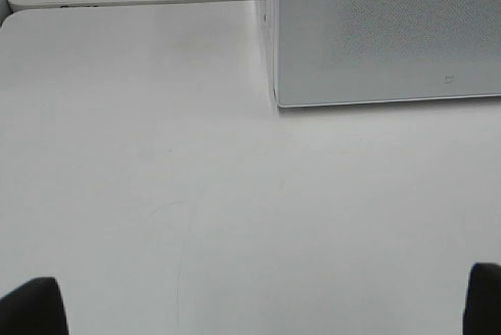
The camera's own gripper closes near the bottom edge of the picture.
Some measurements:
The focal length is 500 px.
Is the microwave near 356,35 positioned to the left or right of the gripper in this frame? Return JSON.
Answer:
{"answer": "right"}
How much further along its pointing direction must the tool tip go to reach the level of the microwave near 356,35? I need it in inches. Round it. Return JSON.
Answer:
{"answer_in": 15}
